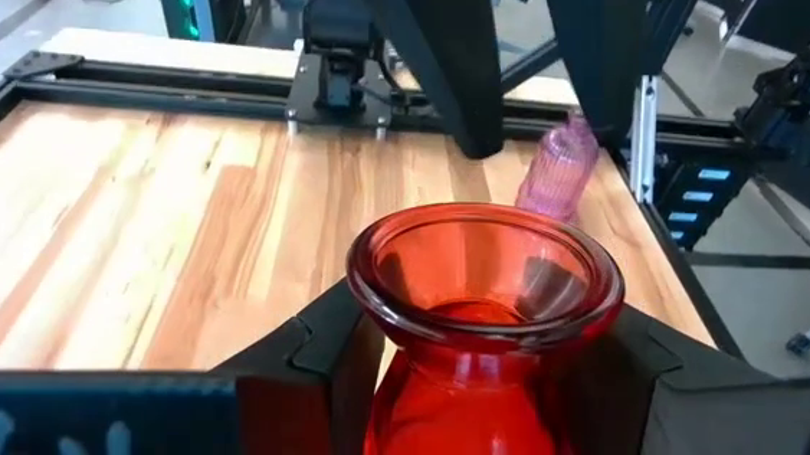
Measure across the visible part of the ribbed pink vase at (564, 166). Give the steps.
Actual size ≈ 5.5 cm
Edge pixels: (536, 156), (588, 176)
Size in pixels = √((588 − 536)² + (176 − 156)²) = 56 px
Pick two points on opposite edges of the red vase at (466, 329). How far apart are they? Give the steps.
Actual size ≈ 3.4 cm
Edge pixels: (383, 329), (606, 329)
Size in pixels = 606 − 383 = 223 px
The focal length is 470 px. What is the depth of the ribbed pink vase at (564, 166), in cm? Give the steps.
Distance from the camera = focal length × actual size / size in pixels = 470 × 5.5 / 56 = 46.2 cm
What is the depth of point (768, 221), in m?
1.928
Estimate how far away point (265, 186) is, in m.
0.492
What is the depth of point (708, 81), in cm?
300.8
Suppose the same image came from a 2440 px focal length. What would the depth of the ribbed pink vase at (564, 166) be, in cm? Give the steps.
Distance from the camera = focal length × actual size / size in pixels = 2440 × 5.5 / 56 = 239.6 cm
